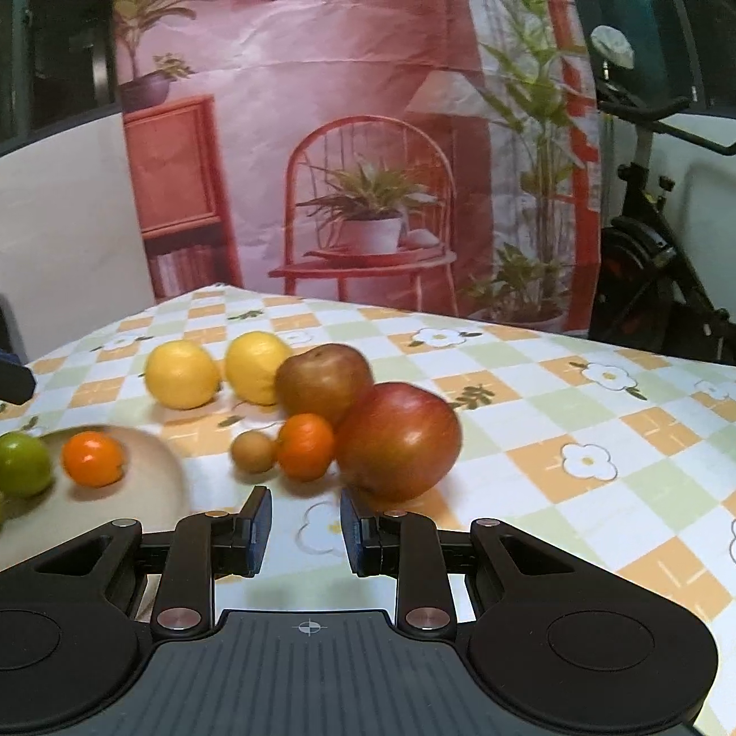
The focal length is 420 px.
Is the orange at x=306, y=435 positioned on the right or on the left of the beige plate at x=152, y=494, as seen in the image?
Right.
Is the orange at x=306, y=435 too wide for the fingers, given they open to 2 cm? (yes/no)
Yes.
